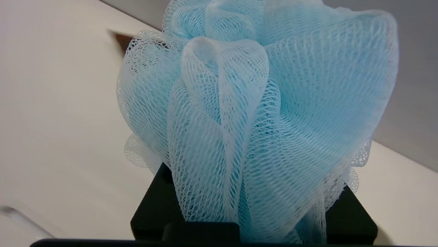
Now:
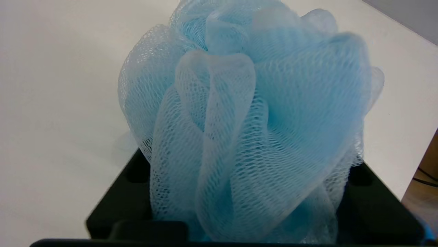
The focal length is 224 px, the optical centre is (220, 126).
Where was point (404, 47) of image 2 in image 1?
out of view
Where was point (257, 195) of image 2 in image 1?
moved
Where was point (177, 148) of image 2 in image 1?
moved
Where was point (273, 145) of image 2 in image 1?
moved
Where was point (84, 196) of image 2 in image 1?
out of view
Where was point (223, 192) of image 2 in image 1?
moved
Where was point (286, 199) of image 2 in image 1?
moved
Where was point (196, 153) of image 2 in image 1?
moved
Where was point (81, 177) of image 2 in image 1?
out of view
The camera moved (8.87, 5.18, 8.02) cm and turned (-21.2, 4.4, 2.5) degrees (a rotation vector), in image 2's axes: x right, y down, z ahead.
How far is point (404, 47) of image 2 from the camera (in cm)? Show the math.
Same point in image 1: out of view, so can't triangulate
Depth ~ 25.8 cm
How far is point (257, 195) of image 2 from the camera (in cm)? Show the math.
Same point in image 1: it moved, so can't triangulate
Depth ~ 6.9 cm
